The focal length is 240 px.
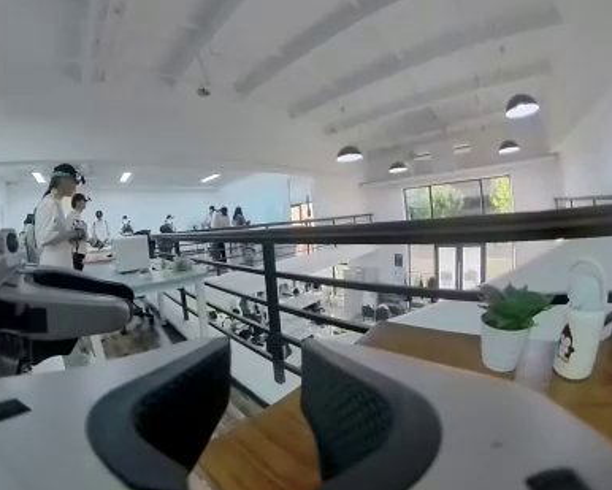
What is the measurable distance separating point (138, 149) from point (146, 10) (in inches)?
81.03

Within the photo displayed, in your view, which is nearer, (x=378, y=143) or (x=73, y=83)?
(x=73, y=83)

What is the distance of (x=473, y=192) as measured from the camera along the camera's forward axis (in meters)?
5.242

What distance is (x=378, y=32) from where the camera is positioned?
2784mm

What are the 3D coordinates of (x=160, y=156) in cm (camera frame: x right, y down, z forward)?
(-234.0, -144.1, 325.6)

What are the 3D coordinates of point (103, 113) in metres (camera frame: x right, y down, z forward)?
(-2.979, -1.962, 2.455)

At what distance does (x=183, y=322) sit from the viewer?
2.217 m

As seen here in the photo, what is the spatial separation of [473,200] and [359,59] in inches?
163.15

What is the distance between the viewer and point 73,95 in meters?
2.049

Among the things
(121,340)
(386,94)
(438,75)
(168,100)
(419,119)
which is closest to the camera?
(121,340)

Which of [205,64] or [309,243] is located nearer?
[309,243]

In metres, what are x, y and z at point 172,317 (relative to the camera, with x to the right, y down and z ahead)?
(-1.439, 0.838, 2.322)

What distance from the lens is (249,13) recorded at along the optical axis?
2172 millimetres

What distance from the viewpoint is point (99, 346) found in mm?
1046

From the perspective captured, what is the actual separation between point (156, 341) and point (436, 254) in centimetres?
667.4

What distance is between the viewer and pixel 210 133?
3.824m

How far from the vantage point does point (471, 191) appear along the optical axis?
5252 millimetres

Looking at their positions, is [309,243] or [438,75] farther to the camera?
[438,75]

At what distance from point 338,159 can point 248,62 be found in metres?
2.430

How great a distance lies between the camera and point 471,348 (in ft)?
1.686

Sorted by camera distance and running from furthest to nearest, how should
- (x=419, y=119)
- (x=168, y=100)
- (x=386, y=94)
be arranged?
(x=419, y=119) → (x=386, y=94) → (x=168, y=100)

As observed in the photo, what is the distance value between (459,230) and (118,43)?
3869 mm

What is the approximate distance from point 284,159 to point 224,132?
158.2cm
